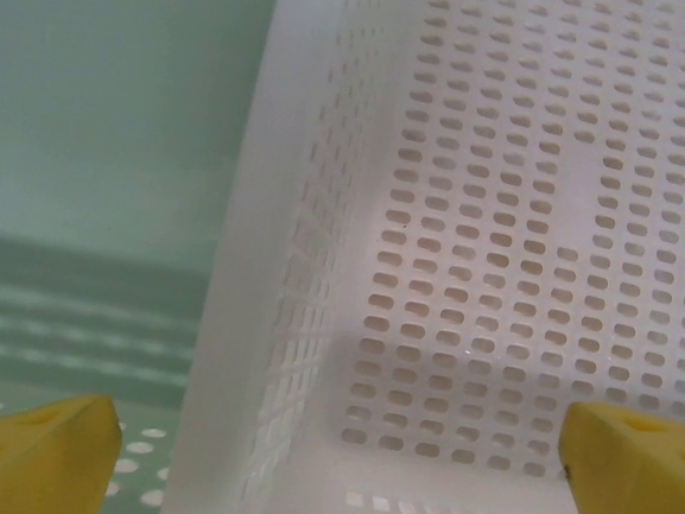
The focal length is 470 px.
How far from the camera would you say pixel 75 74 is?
20.1cm

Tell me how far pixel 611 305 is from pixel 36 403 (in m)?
0.25

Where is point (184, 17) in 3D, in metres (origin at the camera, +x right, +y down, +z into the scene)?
(-0.072, -0.109, 0.209)

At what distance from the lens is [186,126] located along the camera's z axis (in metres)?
0.20

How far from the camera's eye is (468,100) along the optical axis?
21.6 centimetres

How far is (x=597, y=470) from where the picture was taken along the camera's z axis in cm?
8.4

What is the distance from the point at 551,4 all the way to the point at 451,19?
5.0cm

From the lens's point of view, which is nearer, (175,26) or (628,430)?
(628,430)

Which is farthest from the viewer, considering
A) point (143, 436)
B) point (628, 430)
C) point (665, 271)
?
point (665, 271)

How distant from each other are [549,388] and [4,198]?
0.25 meters

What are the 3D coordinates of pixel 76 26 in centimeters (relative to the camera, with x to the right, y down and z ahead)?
(-11.9, -10.3, 20.3)

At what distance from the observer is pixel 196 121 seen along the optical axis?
0.671ft

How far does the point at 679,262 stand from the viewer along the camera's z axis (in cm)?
21.6

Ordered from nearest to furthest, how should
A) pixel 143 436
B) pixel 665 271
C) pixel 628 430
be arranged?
pixel 628 430 < pixel 143 436 < pixel 665 271

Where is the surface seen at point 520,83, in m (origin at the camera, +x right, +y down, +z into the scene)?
(0.083, -0.081, 0.218)

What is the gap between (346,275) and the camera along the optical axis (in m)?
0.20

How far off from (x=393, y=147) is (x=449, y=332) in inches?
3.38

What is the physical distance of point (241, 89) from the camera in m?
0.21

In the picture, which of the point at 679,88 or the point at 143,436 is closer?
the point at 143,436

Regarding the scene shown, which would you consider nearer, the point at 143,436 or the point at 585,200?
the point at 143,436

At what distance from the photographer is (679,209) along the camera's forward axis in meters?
0.22

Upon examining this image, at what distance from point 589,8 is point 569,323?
0.15m

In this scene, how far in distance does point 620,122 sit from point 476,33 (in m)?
0.08
